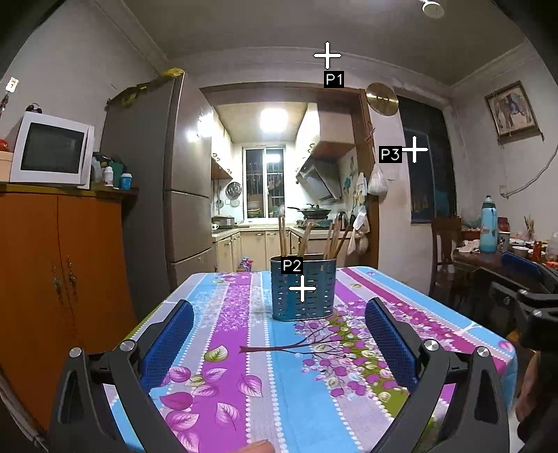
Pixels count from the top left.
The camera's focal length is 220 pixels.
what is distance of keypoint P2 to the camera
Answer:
approx. 1.5 feet
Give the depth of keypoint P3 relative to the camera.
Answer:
approx. 5.5 feet
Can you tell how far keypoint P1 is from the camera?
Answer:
approx. 4.6 feet
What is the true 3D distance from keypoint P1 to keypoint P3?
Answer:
approx. 4.0 feet
